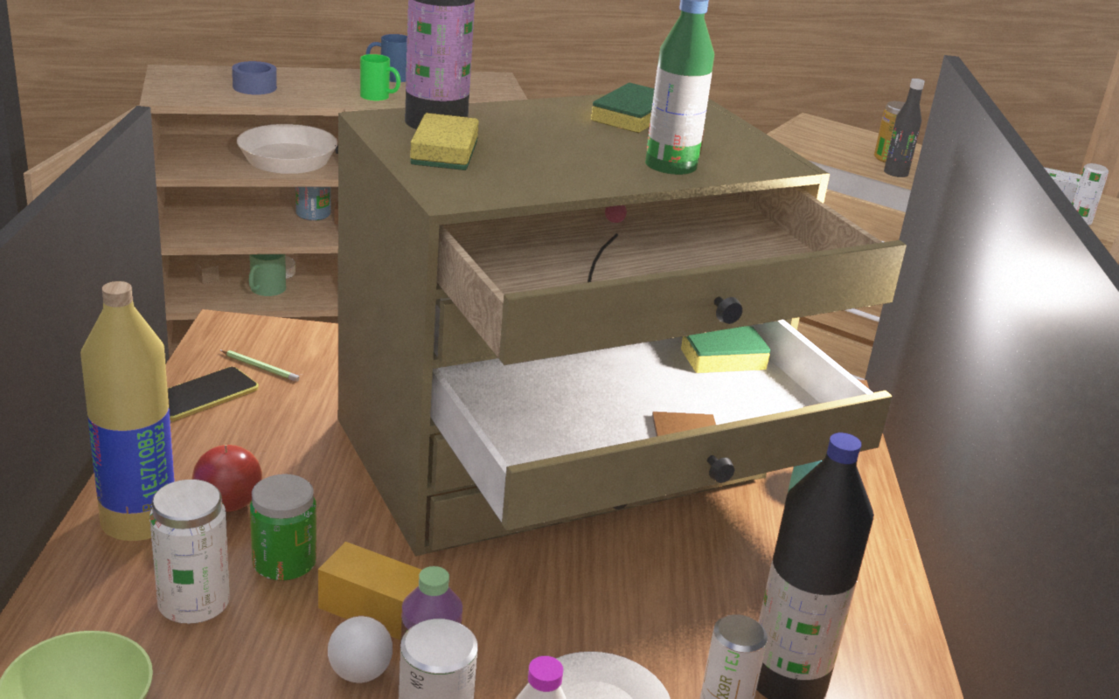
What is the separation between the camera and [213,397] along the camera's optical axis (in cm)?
173.3

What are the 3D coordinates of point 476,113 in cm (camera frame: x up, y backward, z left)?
(29.4, -155.7, 10.4)

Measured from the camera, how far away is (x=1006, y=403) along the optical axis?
133.1cm

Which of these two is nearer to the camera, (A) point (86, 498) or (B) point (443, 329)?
(B) point (443, 329)

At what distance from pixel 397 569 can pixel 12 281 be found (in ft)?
1.805

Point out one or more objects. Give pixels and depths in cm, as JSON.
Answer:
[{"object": "pencil", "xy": [261, 365], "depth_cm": 182.0}, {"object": "sponge", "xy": [726, 350], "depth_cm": 155.0}]

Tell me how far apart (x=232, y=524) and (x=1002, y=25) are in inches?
150.04

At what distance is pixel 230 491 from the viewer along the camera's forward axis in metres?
1.491

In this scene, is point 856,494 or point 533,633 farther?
point 533,633

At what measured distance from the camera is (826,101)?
447.5 cm

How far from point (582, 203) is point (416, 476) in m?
0.369

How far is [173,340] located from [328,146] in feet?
2.235

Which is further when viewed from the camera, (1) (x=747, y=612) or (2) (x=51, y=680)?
(1) (x=747, y=612)

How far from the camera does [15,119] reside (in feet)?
9.435

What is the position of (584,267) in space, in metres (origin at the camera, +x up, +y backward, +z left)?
(0.091, -1.393, -0.028)

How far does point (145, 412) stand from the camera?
4.577ft

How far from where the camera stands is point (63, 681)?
4.139ft

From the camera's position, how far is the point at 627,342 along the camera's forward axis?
1.249m
